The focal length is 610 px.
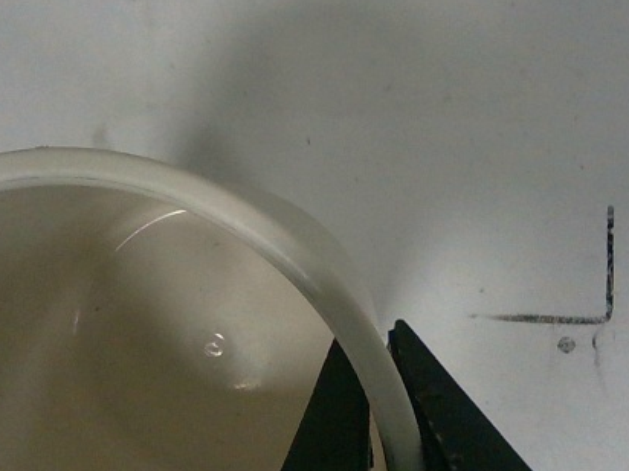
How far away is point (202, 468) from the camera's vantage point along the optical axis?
0.16m

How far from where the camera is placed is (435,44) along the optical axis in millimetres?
196

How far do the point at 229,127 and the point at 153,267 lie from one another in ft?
0.21

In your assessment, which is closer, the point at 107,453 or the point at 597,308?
the point at 107,453

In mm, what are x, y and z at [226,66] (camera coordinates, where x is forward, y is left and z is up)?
(201, 30, 57)

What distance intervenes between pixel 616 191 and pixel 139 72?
16.0cm

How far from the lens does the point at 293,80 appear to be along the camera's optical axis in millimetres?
199

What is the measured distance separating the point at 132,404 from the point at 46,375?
2.3cm

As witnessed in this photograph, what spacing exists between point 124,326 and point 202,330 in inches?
0.79

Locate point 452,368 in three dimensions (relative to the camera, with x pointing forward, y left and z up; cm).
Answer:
(19.5, -4.3, -4.1)

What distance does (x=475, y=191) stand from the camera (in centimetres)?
19.4

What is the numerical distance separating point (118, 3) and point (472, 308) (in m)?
0.16

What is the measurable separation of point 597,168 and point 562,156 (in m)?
0.01

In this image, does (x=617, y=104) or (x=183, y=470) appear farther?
(x=617, y=104)

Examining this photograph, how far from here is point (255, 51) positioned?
0.20m

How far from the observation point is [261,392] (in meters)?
0.16

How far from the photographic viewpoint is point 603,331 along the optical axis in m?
0.19

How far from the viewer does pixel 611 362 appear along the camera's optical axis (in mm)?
190

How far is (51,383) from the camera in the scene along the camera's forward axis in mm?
146

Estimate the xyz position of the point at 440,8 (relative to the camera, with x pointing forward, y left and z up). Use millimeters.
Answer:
(196, -41, 75)

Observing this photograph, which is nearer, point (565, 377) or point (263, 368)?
point (263, 368)
